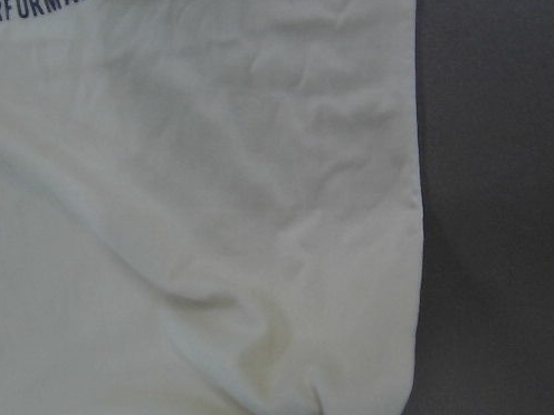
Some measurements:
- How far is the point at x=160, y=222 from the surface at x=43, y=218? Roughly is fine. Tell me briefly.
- roughly 6 centimetres
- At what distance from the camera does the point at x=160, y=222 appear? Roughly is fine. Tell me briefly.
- Roughly 23 centimetres from the viewpoint.
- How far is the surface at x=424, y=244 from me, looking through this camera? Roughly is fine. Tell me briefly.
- Estimated at 21 centimetres.
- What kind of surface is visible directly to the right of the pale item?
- A plain dark grey surface
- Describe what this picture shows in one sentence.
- A wrinkled off-white piece of cloth with part of some dark printed lettering at the top left lies against a plain dark grey background.
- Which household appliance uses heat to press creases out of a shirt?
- An iron
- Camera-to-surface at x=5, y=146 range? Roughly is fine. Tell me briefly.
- Looks like 24 centimetres.
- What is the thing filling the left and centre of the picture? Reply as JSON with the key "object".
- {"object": "white cloth"}
